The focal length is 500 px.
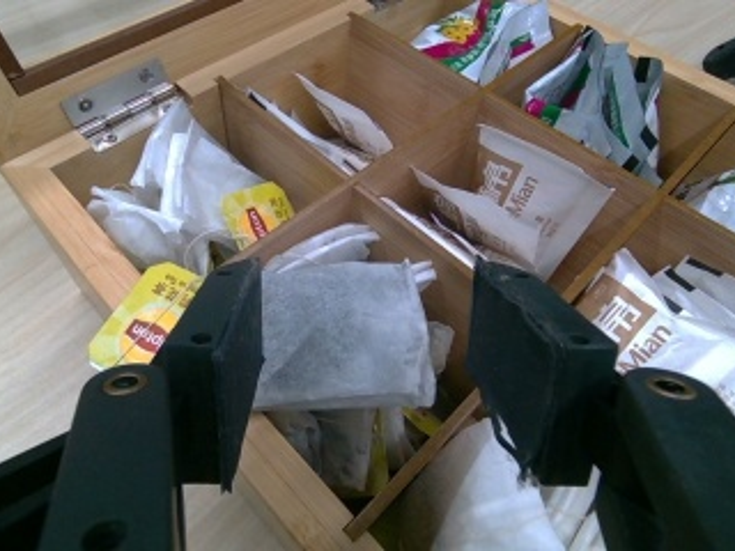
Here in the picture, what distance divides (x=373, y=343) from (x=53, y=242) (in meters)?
0.100

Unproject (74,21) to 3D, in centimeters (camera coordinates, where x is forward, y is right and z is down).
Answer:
(32.3, -20.0, -17.4)

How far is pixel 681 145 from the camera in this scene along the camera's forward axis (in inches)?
8.57

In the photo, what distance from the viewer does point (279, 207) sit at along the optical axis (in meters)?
0.172

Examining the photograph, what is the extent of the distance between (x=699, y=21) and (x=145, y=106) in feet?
1.301

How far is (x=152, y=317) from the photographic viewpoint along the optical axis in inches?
4.83

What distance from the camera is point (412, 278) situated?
0.441ft

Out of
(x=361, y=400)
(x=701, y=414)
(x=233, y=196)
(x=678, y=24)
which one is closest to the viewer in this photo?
(x=701, y=414)

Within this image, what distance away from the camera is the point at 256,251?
0.140 meters

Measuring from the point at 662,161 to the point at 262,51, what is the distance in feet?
0.579

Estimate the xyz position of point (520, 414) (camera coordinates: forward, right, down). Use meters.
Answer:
(0.084, 0.025, 0.023)

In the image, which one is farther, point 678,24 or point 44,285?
point 678,24

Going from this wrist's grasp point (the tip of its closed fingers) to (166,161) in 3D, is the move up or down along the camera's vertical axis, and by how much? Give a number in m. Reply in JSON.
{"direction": "up", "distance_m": 0.045}

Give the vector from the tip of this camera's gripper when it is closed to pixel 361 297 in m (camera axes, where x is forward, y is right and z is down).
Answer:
(0.012, -0.002, -0.002)

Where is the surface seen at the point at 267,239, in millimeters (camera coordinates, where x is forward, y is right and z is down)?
(142, -29, -10)

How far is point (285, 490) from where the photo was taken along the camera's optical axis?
10.6cm

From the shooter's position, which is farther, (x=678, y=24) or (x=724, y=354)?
(x=678, y=24)

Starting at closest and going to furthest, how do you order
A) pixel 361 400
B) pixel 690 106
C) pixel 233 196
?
1. pixel 361 400
2. pixel 233 196
3. pixel 690 106

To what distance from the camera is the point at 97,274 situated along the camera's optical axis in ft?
0.427

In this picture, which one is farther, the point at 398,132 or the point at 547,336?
the point at 398,132

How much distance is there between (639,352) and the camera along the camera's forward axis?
15.9cm

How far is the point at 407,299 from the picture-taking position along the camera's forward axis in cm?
13.0

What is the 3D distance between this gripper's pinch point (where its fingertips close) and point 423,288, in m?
0.040

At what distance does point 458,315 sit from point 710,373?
0.078 meters

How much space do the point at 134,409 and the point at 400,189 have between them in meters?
0.134

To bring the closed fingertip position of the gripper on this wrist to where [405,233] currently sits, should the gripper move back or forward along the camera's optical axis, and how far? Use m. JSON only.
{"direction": "forward", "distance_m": 0.038}

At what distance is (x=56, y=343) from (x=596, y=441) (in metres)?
0.201
